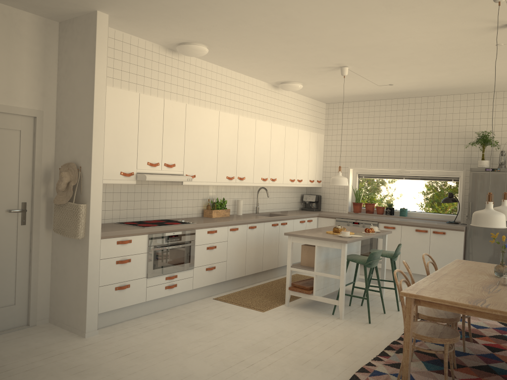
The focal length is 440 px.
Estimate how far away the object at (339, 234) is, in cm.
526.7
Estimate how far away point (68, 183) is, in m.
3.94
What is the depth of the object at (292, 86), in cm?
649.0
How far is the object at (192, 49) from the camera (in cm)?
481.3
